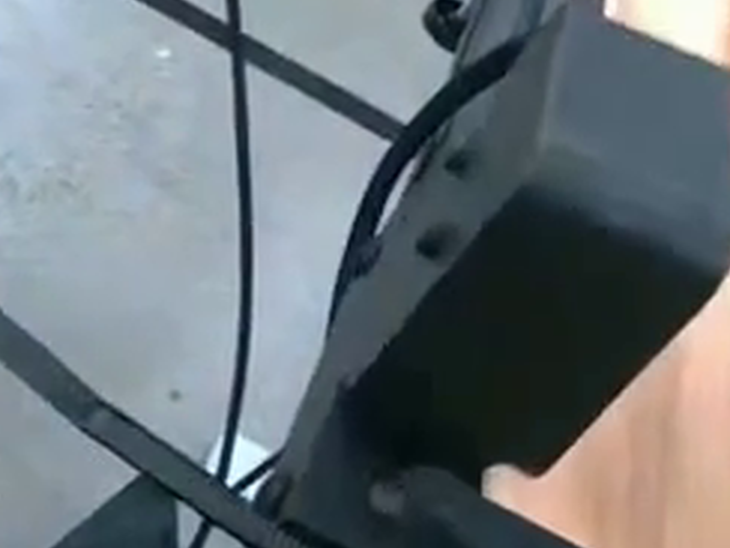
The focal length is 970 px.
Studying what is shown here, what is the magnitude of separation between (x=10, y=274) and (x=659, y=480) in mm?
859

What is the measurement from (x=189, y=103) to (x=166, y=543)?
3.829 ft

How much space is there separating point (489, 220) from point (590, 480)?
61mm

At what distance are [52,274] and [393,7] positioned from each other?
0.843m

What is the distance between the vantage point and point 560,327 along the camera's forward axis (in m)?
0.116

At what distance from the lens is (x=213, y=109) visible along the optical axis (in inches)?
47.88

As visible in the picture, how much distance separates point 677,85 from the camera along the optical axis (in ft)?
0.407

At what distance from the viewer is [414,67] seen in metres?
1.490

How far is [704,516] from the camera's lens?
0.161 metres

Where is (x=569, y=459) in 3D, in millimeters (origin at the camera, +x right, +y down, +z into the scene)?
(31, 29, 155)

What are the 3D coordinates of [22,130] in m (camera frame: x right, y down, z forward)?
(-0.388, -0.163, 1.056)

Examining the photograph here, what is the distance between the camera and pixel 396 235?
0.153m

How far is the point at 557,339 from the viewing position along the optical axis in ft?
0.384

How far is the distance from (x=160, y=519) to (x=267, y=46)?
132.6 cm

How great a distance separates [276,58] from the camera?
135.6cm

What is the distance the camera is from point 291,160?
1.224 m

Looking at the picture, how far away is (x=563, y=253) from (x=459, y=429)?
0.031 meters

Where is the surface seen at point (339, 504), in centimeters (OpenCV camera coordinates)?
(-0.4, 3.0, 12.6)
